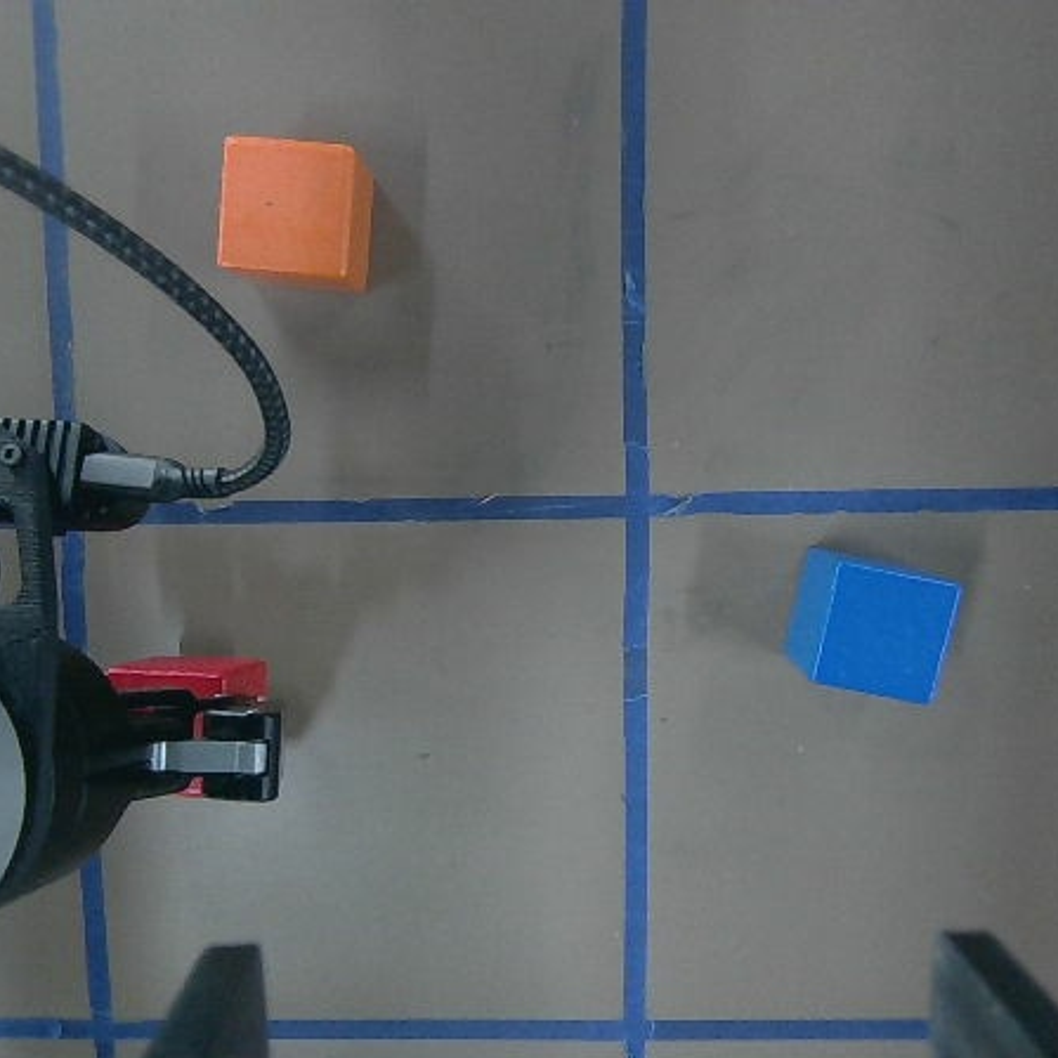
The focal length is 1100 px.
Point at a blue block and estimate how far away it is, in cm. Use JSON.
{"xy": [870, 631], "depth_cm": 42.3}
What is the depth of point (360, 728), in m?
0.486
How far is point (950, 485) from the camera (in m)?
0.466
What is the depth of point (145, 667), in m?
0.461
